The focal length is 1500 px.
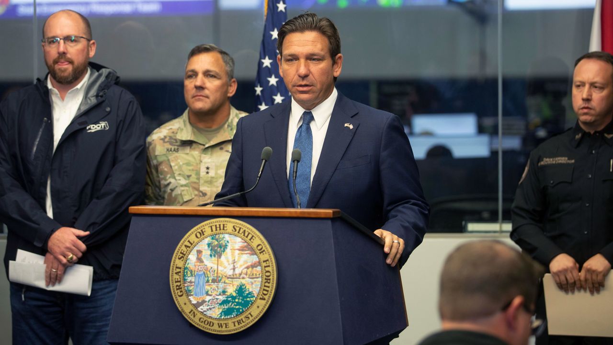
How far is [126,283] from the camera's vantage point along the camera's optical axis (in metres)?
4.51

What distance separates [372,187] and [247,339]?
1454mm

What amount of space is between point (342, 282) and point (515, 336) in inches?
44.5

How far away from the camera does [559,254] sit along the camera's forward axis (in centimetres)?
787

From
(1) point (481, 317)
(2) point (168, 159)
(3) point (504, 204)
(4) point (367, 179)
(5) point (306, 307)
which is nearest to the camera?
(1) point (481, 317)

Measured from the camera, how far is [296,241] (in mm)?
4254

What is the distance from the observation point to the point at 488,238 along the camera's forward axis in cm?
1081

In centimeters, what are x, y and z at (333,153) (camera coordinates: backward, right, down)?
(-551, 10, -7)

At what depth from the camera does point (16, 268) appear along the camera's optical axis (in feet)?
24.9

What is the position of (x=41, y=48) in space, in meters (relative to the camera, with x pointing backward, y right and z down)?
(-11.24, -1.99, -0.93)

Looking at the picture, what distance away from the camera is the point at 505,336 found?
308cm

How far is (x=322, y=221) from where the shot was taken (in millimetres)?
4219

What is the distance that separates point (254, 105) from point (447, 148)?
148 centimetres

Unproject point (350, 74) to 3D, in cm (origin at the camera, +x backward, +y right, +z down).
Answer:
(-1113, 33, -73)

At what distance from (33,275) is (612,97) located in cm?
318

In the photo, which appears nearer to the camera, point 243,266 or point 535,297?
point 535,297

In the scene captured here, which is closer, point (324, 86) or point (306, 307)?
point (306, 307)

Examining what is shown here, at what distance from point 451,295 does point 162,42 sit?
830cm

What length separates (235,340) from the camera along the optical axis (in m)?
4.24

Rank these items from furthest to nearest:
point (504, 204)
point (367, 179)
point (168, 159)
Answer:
point (504, 204) > point (168, 159) > point (367, 179)

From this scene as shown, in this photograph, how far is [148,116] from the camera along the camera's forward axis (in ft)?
36.8

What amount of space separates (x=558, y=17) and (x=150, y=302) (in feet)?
23.2

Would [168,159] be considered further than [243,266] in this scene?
Yes
